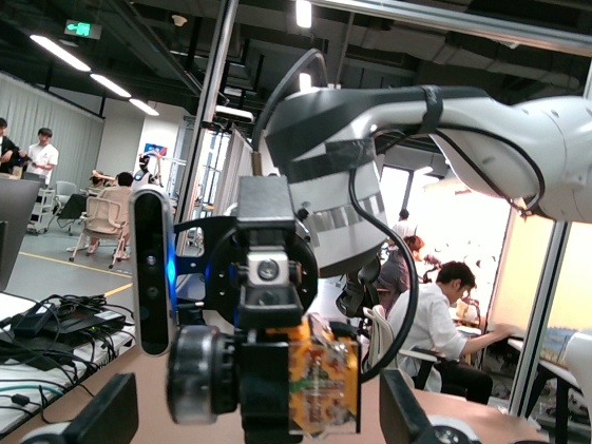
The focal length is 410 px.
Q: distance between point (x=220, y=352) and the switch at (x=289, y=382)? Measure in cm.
3.5

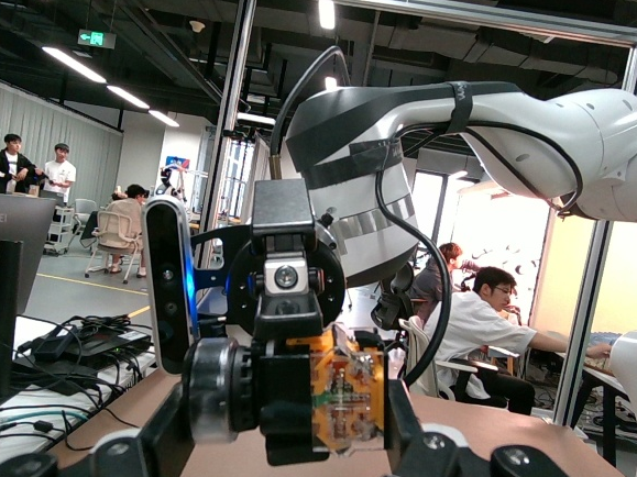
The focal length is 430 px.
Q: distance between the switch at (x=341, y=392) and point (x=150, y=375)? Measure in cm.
115.8

